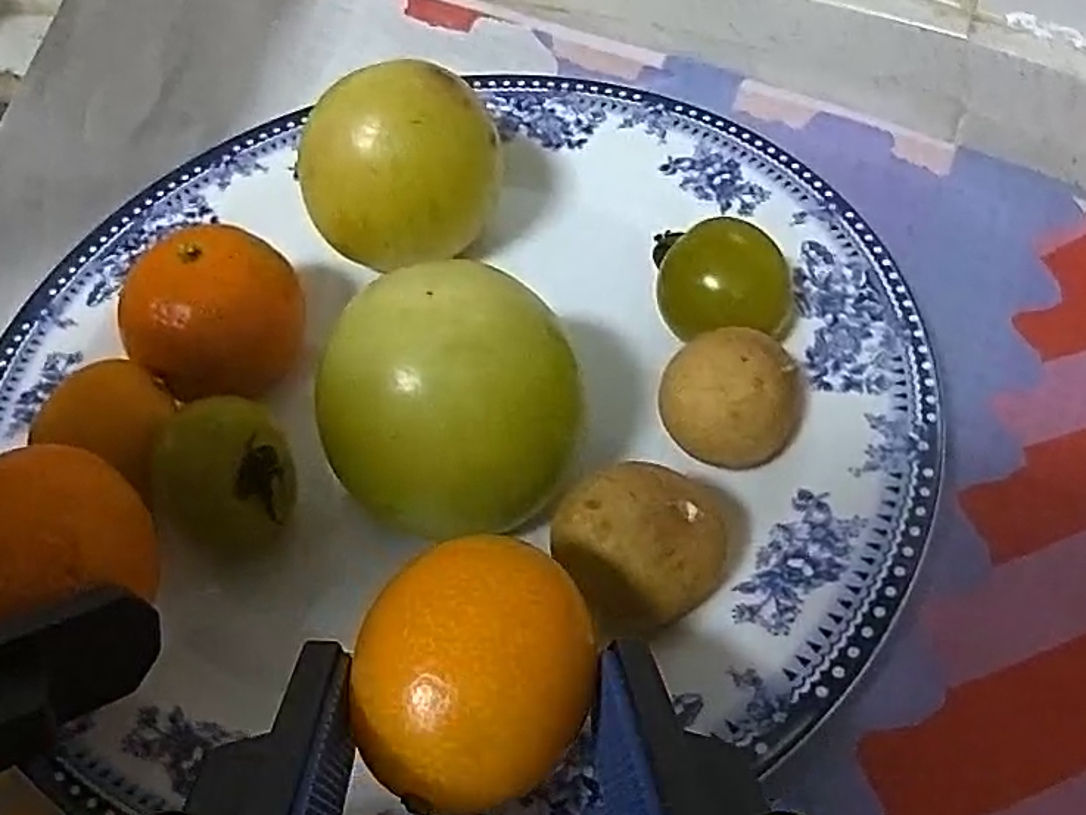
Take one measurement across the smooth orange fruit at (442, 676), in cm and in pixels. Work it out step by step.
Physical size ≈ 3.1 cm
Opposite edges: (349, 676), (597, 676)
Size in the image = 597 - 349 = 248 px
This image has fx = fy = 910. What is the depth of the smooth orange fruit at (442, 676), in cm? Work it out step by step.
Depth = focal length · physical size / size in the image = 910 · 3.1 / 248 = 11.4 cm
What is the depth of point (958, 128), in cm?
20.6
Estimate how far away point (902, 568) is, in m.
0.140
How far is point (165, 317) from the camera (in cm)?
18.4
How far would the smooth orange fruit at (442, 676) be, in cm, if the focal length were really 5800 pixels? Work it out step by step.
Depth = focal length · physical size / size in the image = 5800 · 3.1 / 248 = 72.5 cm
